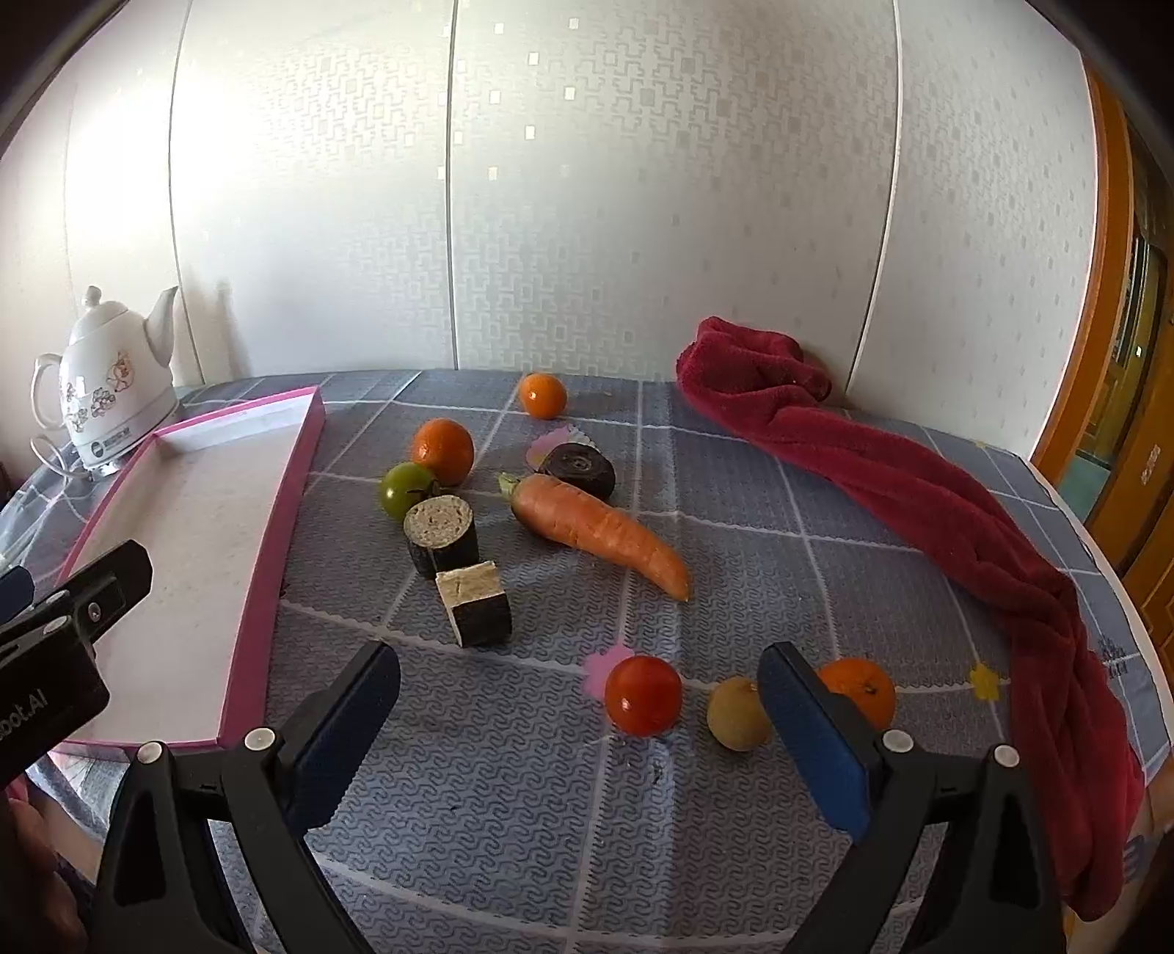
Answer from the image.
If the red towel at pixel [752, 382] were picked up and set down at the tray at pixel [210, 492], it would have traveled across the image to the left.
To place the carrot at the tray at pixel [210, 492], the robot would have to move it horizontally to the left in the image.
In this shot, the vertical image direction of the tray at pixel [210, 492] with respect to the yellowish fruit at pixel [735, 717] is up.
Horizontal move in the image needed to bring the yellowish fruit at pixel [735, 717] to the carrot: left.
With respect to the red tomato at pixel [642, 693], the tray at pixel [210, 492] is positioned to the left in the frame.
